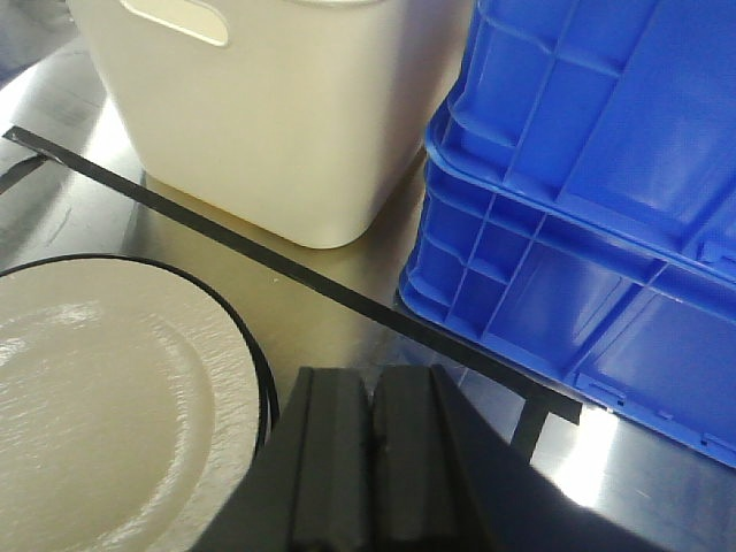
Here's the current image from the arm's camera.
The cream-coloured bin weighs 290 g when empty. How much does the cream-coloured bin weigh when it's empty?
290 g
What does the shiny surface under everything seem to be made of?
It seems to be made of metal, possibly stainless steel.
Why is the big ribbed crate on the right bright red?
The ribbed crate on the right isn't red; it's blue.
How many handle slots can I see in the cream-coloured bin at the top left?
There is one handle slot visible in the cream-coloured bin.
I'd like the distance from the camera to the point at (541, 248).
13.8 inches
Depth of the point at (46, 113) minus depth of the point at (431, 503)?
19.3 inches
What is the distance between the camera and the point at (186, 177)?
19.3 inches
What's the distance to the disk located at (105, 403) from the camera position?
14.0 inches
